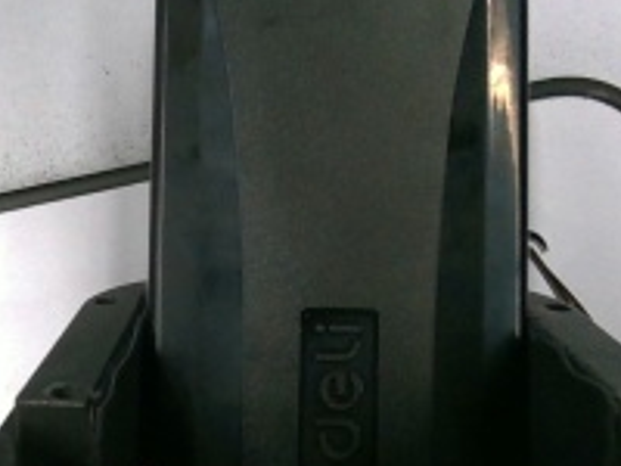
- What's the camera's distance to point column 175, row 417? Give it in cm. Digits only.
= 7.6
- What's the length of the vector from point column 175, row 417 to point column 541, row 306? Give it in cm. Digits only.
= 4.8
- Estimate the real-world distance between point column 172, row 417 and point column 287, row 302. Give it in cm. Digits only.
= 1.9
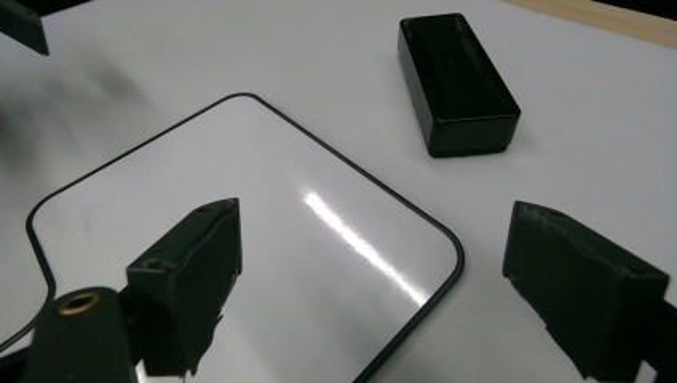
- What's the camera's distance to point column 657, row 179? Give it in cm. Digits only.
= 18.6
- What's the length of the vector from point column 657, row 179 to point column 173, row 128? Give it in cm. Digits only.
= 29.9
- Estimate the real-world distance between point column 122, row 48 and point column 605, row 348. Give it in cm. Digits only.
= 41.2
